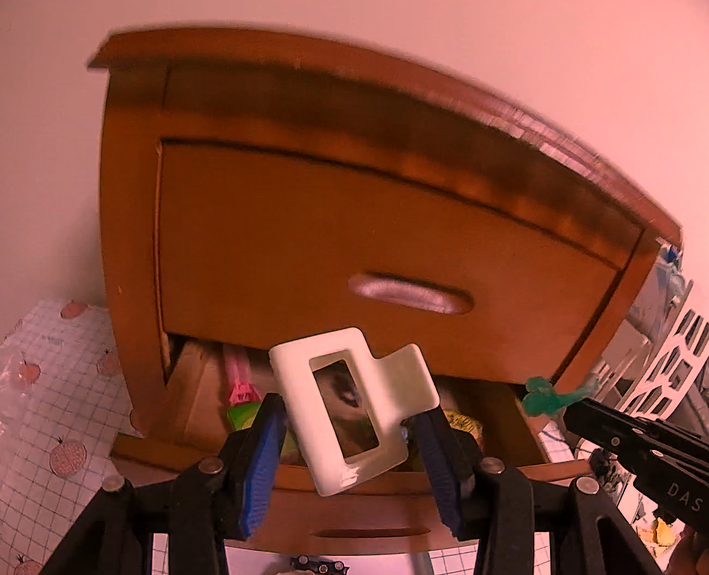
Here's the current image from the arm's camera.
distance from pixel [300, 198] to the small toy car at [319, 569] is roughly 0.39 m
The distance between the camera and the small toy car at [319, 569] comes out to 0.29 m.
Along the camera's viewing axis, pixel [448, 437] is 0.09 m out.
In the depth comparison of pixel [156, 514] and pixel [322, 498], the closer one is pixel [156, 514].
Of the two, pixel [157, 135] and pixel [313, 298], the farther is pixel [313, 298].
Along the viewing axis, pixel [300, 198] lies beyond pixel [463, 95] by 0.05 m.
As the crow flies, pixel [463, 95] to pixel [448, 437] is 0.16 m.
